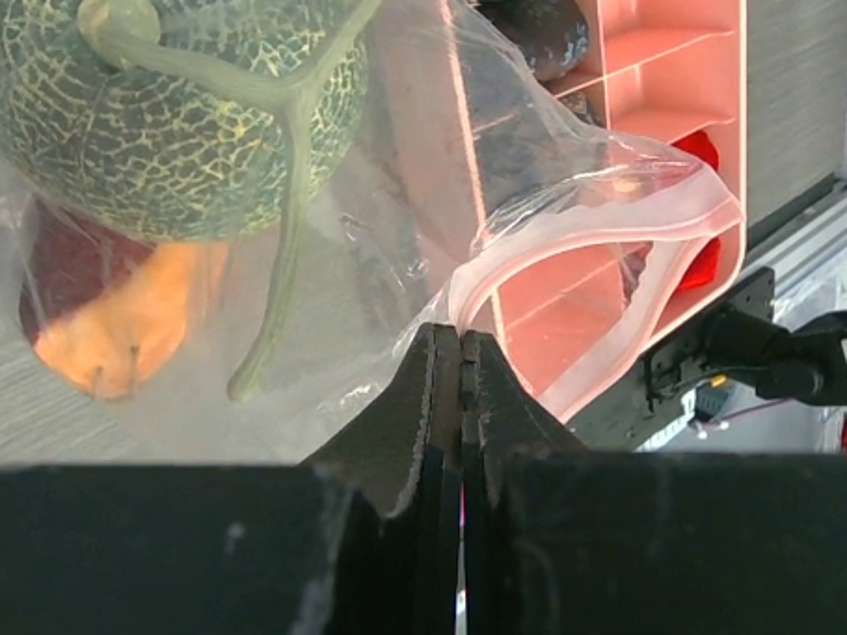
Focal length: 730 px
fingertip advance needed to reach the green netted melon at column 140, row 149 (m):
0.080
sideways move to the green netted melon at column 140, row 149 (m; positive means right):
-0.096
